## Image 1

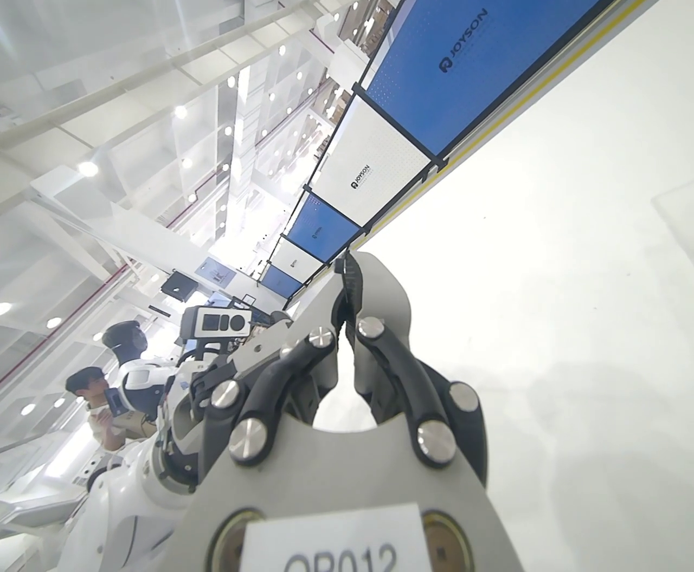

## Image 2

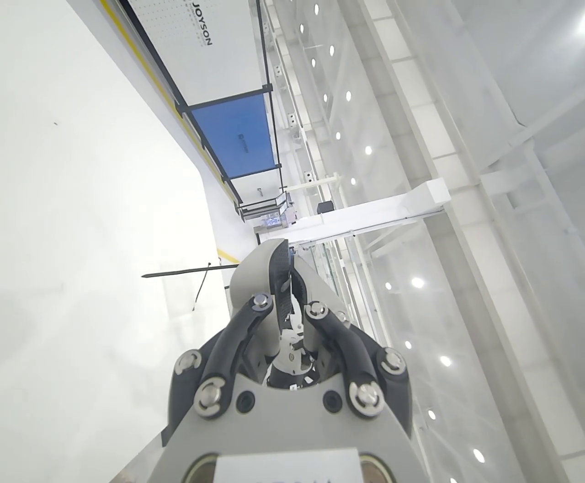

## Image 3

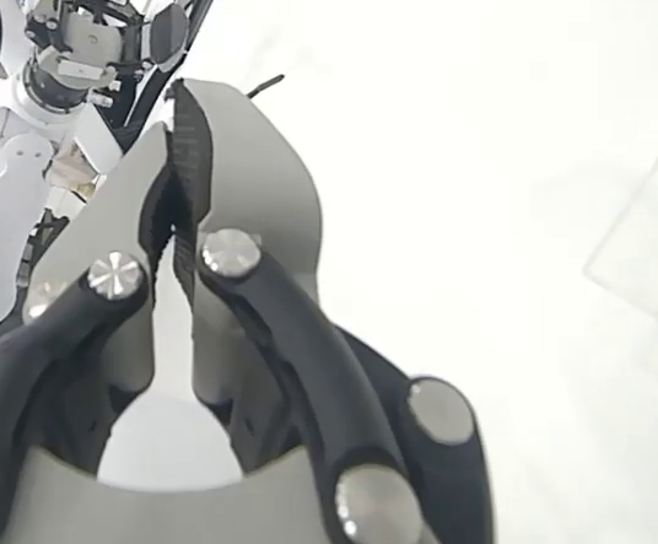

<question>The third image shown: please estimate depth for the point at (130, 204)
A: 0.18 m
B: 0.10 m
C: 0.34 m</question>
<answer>B</answer>
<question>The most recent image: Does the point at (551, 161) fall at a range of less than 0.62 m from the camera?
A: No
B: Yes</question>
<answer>B</answer>
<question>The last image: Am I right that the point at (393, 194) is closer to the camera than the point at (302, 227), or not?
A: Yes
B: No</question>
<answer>B</answer>
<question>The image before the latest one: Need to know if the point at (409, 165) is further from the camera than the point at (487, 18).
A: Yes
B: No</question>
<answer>A</answer>
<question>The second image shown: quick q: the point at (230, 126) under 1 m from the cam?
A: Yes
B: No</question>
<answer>B</answer>
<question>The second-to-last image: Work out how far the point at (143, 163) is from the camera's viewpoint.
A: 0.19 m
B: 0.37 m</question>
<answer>B</answer>
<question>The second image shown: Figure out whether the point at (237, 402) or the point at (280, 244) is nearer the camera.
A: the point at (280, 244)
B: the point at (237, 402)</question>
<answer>B</answer>
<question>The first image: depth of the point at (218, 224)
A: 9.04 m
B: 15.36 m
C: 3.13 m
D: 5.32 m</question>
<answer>D</answer>
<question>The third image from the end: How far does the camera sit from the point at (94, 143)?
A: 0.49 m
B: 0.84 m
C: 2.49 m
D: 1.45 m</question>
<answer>C</answer>
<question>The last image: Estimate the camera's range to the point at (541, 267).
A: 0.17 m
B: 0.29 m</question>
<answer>B</answer>
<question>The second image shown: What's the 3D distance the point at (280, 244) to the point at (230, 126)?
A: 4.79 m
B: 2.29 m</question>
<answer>B</answer>
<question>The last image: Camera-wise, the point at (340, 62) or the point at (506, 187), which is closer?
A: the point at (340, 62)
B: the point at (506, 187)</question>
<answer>B</answer>
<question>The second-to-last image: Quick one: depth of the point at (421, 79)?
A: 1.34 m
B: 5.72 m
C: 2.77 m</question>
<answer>C</answer>
